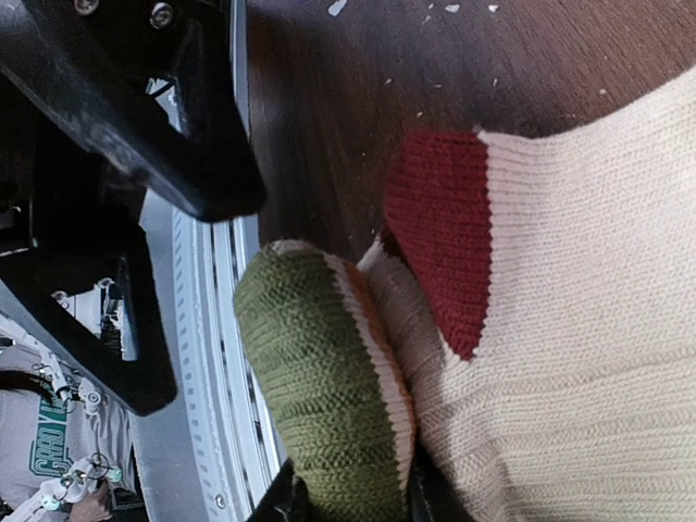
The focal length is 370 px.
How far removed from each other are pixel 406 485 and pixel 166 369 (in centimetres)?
7.4

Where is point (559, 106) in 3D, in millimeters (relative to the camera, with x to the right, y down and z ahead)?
(48, -36, 72)

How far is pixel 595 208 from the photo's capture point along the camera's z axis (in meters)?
0.060

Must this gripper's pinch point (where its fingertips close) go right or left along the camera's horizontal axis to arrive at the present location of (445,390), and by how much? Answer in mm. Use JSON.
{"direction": "right", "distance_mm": 18}

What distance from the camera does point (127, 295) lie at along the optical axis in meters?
0.109

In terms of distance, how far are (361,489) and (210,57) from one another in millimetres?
101

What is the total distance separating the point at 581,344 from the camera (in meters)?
0.061

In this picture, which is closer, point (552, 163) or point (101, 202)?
point (552, 163)

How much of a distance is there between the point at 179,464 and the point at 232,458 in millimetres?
133

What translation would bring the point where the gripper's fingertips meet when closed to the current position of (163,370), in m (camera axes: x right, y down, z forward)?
(-0.058, -0.022, 0.004)

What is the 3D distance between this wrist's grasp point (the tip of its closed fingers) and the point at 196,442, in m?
0.193

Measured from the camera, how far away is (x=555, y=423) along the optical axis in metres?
0.062

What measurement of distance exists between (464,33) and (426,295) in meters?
0.078

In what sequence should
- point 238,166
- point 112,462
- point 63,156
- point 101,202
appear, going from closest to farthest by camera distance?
point 238,166
point 63,156
point 101,202
point 112,462

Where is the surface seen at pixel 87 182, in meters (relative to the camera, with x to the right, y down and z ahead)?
(-0.093, -0.027, 0.105)

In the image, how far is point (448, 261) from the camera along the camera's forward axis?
0.231 ft

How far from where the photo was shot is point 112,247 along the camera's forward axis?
0.383ft

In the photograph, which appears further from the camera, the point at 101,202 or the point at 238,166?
the point at 101,202

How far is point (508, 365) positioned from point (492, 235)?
0.027 metres

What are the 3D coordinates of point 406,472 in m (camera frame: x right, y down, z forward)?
(0.011, 0.044, 0.067)

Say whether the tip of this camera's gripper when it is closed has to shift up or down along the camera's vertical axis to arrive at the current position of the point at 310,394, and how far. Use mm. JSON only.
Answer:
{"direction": "up", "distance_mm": 28}

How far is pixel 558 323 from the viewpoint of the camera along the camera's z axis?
6.4 centimetres

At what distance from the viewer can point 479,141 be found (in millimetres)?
65

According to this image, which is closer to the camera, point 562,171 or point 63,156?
point 562,171

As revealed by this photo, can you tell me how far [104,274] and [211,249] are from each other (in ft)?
0.355

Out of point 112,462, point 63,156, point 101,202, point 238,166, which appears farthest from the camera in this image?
point 112,462

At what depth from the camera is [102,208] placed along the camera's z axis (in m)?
0.115
